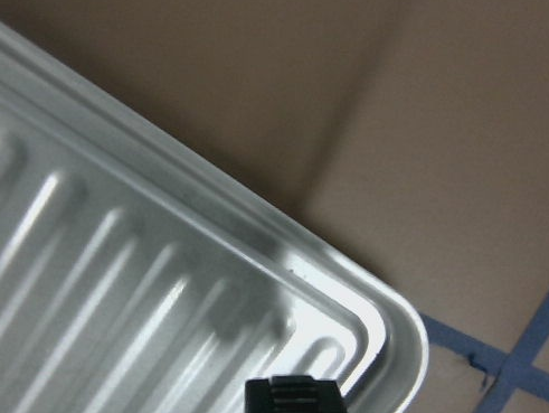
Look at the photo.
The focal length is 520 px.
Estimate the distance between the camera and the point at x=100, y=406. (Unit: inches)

6.7 inches

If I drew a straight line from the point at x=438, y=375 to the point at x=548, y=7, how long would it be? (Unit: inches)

5.4 inches

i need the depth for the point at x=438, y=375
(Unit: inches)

7.9 inches

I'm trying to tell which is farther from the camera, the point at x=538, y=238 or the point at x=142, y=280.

the point at x=538, y=238

